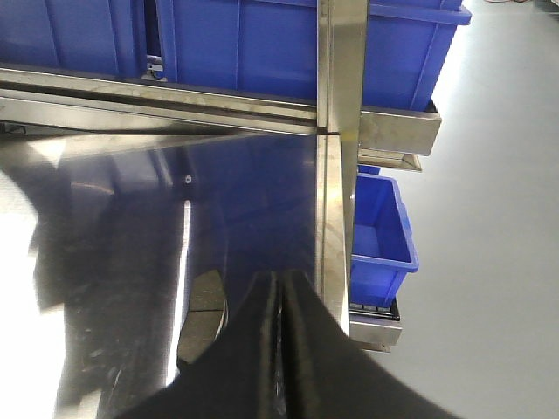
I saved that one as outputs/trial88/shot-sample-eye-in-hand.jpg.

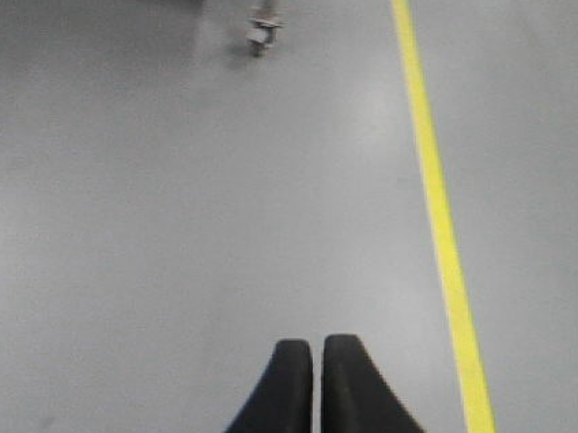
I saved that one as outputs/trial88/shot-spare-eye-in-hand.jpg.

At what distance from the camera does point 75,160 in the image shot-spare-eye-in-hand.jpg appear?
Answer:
Roughly 60 inches.
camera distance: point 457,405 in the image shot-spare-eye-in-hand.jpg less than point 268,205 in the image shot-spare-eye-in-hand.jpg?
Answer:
Yes.
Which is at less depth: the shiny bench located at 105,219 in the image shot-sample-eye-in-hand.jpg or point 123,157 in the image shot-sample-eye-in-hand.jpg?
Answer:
The shiny bench located at 105,219 in the image shot-sample-eye-in-hand.jpg, by the look of it.
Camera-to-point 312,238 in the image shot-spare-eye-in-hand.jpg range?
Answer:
I'd say 60 inches.
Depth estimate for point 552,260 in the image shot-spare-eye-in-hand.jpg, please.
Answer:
Its depth is about 65 inches.
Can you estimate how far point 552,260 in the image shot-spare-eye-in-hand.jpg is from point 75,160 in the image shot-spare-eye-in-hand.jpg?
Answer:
Just about 46 inches.
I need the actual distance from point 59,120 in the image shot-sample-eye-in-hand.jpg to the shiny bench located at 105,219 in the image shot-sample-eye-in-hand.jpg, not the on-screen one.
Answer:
roughly 11 inches
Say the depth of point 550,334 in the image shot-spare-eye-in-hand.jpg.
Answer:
It's 58 inches away.
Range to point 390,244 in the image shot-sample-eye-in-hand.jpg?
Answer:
I'd estimate 48 inches.
